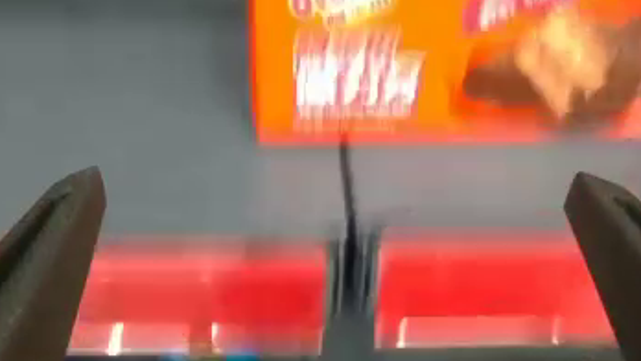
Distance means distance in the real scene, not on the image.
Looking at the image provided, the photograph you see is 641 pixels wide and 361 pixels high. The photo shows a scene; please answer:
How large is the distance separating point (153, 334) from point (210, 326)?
0.022 meters

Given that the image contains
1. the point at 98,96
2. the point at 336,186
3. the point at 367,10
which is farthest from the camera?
the point at 98,96

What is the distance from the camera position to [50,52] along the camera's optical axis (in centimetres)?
29.4

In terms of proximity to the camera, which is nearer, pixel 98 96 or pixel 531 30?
pixel 531 30

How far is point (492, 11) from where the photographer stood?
0.217 m

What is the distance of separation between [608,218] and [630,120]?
0.554 feet

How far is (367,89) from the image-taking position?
0.237 metres

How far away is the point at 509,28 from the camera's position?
22.2cm

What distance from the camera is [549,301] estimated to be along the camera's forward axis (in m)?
0.232

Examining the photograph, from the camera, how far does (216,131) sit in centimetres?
26.0

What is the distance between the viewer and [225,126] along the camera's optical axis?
0.863ft

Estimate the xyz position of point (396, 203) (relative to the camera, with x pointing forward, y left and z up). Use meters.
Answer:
(0.236, -0.029, -0.009)

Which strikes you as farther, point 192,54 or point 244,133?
point 192,54

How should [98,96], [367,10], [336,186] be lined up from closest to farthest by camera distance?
[367,10] → [336,186] → [98,96]

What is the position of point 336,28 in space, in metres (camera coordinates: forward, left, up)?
(0.216, -0.005, 0.054)

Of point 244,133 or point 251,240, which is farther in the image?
point 244,133

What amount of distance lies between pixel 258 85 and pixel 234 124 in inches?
1.47

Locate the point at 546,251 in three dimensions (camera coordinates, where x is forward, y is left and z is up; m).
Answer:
(0.223, -0.083, -0.026)

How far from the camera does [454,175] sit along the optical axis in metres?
0.246

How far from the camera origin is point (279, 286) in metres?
0.222
